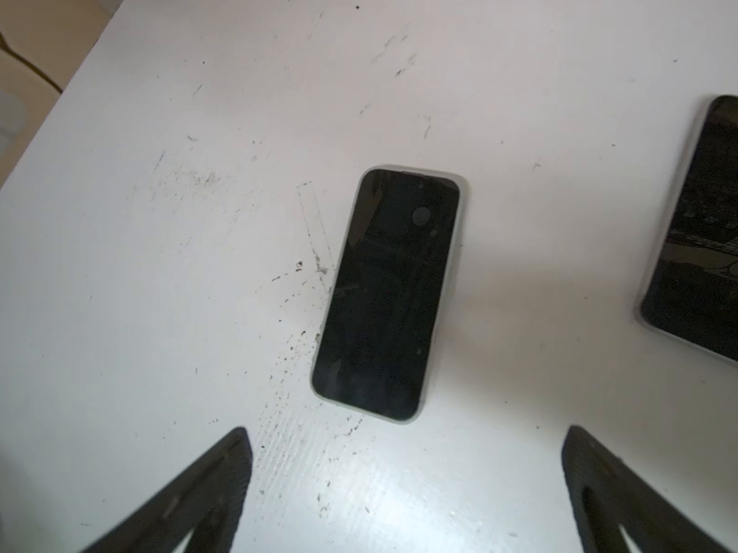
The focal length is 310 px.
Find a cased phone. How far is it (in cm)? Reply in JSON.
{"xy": [389, 294], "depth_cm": 20.0}
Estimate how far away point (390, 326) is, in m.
0.196
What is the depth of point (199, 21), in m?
0.294
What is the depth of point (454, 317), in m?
0.200
